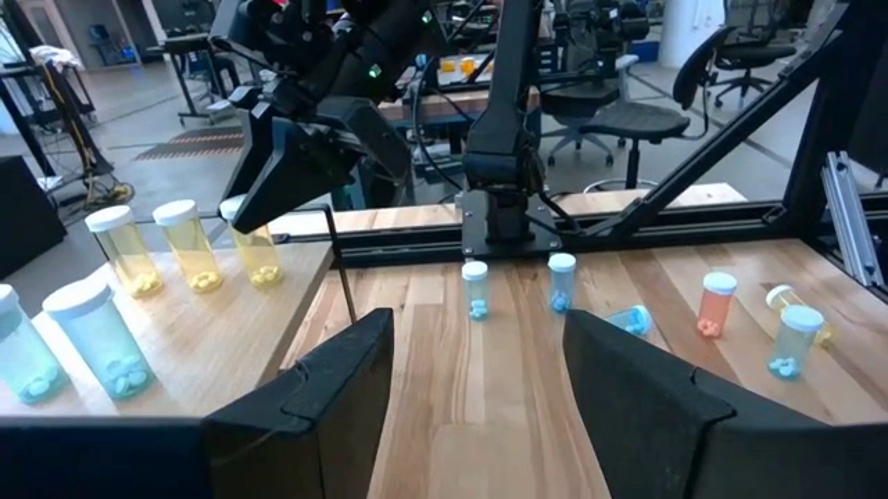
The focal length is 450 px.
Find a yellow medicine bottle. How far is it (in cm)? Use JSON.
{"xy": [254, 243], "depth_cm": 30.7}
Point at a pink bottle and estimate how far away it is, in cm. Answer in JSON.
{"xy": [719, 283], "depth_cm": 40.1}
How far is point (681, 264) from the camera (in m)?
0.54
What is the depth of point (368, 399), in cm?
8.0
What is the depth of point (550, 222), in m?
0.58
